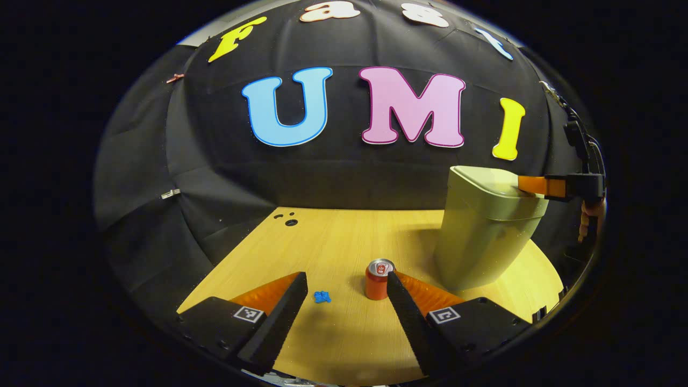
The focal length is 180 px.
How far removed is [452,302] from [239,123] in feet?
2.516

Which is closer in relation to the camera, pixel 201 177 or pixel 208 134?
pixel 208 134

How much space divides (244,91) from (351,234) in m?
0.735

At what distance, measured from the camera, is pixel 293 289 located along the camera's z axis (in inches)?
4.29

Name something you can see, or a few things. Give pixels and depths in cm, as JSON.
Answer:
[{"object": "pale green bin", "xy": [484, 231], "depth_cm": 21.5}, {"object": "crumpled blue paper", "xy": [322, 297], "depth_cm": 33.5}, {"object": "can", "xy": [378, 278], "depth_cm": 28.3}]

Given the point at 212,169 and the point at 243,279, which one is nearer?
the point at 243,279

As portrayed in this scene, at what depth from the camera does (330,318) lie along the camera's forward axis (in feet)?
0.922

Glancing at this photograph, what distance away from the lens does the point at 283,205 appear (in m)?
0.765

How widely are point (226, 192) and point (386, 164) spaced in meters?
0.727

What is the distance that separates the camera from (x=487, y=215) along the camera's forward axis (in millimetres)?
202

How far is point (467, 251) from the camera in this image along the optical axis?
253mm

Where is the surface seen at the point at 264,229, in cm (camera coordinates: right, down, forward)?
(-33.4, 14.4, 64.3)

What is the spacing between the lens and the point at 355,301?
0.327 meters

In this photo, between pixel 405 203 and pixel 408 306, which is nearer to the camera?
pixel 408 306

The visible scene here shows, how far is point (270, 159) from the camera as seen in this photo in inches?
23.83

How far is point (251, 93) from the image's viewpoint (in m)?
0.448

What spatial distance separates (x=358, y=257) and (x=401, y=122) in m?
0.492

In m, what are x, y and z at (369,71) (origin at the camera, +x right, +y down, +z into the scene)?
(0.075, -0.448, 0.395)
